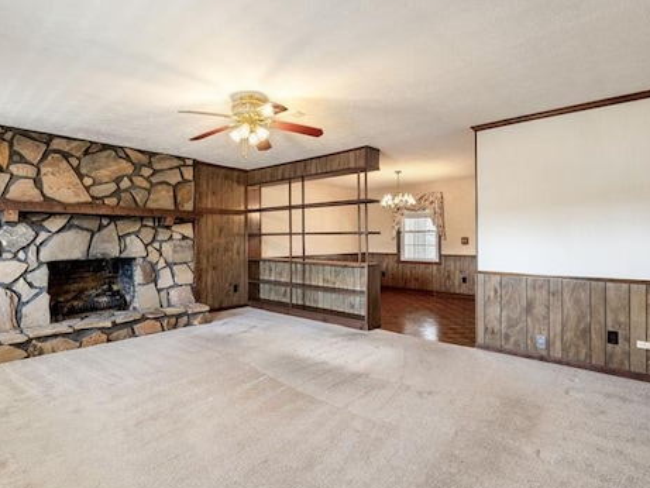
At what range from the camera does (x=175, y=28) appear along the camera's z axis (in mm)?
2296

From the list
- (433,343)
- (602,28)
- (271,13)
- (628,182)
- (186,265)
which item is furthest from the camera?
(186,265)

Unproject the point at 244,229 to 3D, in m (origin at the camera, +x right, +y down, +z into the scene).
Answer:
(-1.57, -0.28, 7.13)

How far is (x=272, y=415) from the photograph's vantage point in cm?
276

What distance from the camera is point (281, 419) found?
8.86 feet

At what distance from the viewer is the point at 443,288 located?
9220mm

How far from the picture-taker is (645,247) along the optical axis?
3826 mm

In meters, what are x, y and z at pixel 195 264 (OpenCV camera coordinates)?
(-2.18, 0.34, 6.12)

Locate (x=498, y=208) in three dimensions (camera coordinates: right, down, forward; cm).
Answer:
(197, -41, 460)

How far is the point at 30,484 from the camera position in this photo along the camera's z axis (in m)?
1.88

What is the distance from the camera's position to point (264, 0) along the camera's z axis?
2.07 metres

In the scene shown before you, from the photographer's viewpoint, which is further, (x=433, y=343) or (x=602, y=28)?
(x=433, y=343)

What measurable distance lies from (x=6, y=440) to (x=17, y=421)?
0.98 feet

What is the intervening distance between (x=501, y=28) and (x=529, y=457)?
2.62 metres

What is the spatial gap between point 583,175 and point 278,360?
3638mm

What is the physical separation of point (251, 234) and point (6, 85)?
456cm

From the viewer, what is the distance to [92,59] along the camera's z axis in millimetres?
2650

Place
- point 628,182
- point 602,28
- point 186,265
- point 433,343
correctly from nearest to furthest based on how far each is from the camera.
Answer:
1. point 602,28
2. point 628,182
3. point 433,343
4. point 186,265

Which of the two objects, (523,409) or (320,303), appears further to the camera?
(320,303)

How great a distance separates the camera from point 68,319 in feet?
15.3

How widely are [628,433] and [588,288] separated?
1.68m

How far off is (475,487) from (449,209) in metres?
7.69
